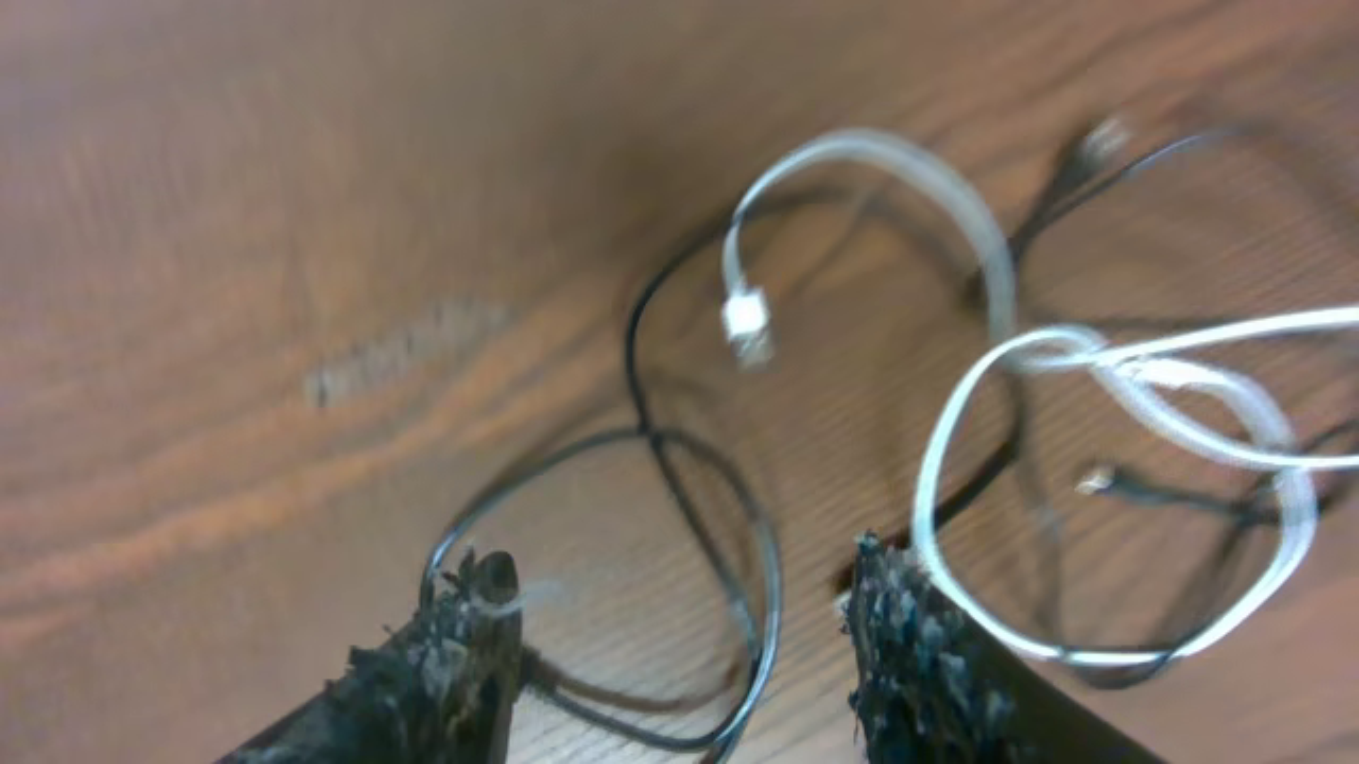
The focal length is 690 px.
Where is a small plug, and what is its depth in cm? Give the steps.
Position in the image: (748, 306)
Endpoints: (739, 291), (760, 366)
Span in the image = sqrt((760 - 739)**2 + (366 - 291)**2) = 78 px
True span ~ 3.1 cm
Depth = focal length * true span / span in the image = 690 * 3.1 / 78 = 27.4 cm
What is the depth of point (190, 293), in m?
0.274
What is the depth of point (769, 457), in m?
0.262
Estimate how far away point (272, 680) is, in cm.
24.9
